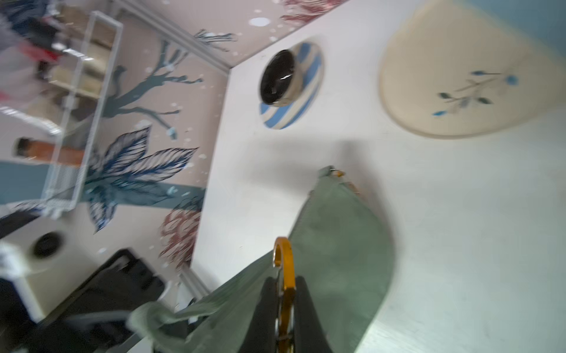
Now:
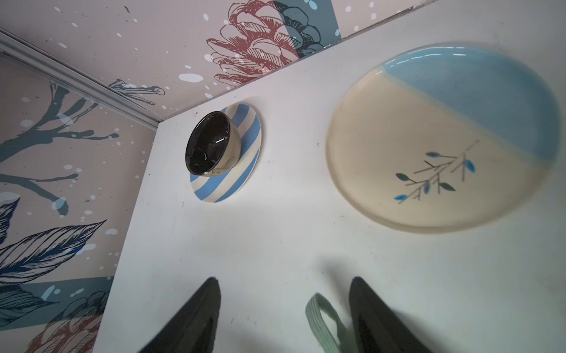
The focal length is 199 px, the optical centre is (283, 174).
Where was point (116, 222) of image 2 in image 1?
[205, 149]
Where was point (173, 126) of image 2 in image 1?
[243, 70]
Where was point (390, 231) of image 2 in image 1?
[424, 141]
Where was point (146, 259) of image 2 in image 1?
[229, 174]
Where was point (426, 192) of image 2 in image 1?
[463, 107]
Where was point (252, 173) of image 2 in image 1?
[311, 104]
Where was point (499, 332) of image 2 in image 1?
[497, 208]
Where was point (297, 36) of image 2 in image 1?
out of view
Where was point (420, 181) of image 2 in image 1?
[460, 98]
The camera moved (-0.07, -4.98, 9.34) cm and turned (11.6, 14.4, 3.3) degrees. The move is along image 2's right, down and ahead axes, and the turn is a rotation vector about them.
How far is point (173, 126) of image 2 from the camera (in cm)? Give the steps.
In image 1: (243, 70)
Lens distortion: small, but non-square pixels can throw off triangulation
Depth ≈ 57.7 cm
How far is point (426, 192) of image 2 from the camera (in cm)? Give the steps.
In image 1: (463, 107)
Lens distortion: small
With the camera's turn undone = (463, 107) rotated by (-11.6, -14.4, -3.3) degrees = (380, 150)
Disparity in x = 380 − 426 = -46 px
Pixels from centre = 380 − 283 = 97 px
Depth = (focal length × move right − pixels from centre × move ahead) / disparity = (199 × (-0.07) − 97 × 9.34) / (-46) = (-13.93 − 905.98) / (-46) = -919.91 / (-46) = 20.0 cm
